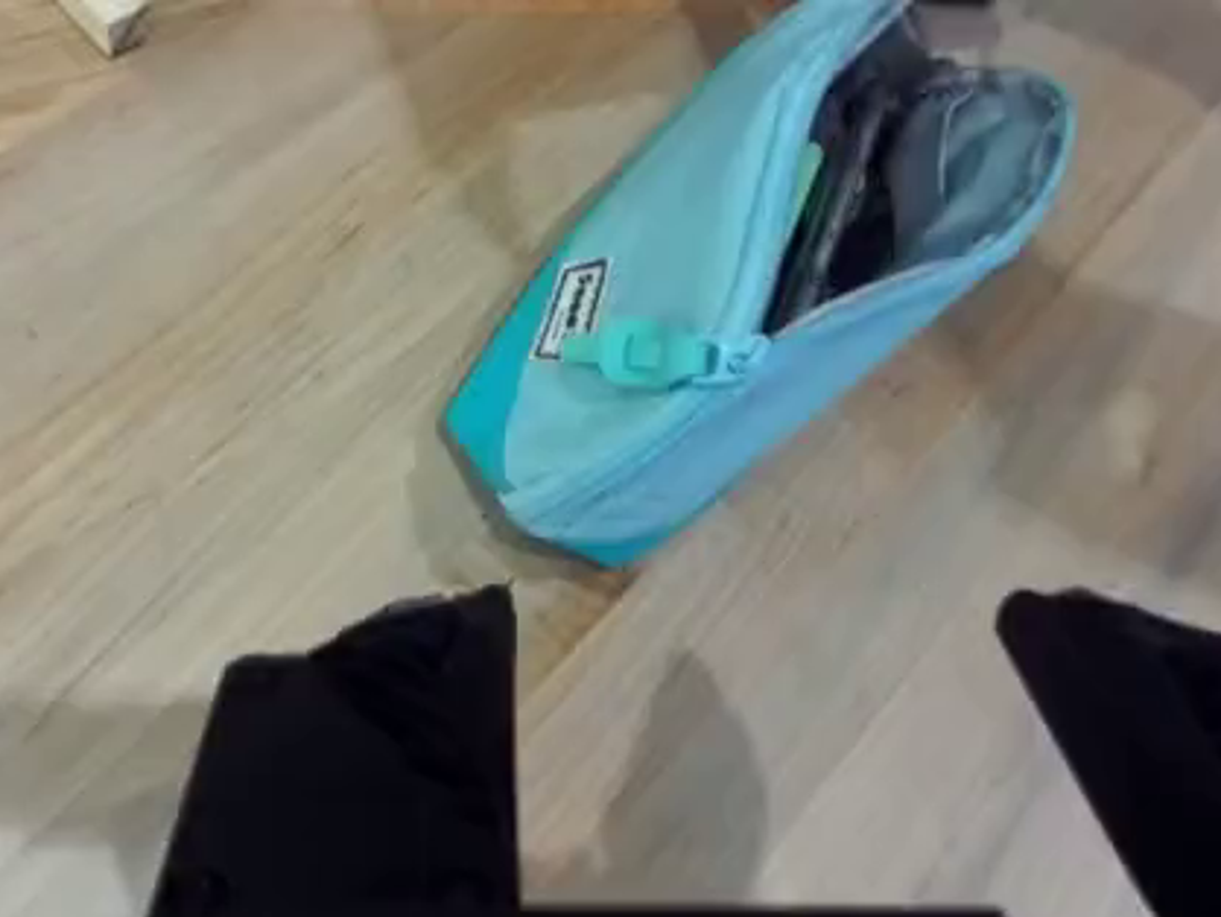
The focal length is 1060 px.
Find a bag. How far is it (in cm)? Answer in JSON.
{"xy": [836, 188], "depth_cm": 35.7}
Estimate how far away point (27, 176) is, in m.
0.32
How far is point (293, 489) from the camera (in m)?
0.32
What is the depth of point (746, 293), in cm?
26.7
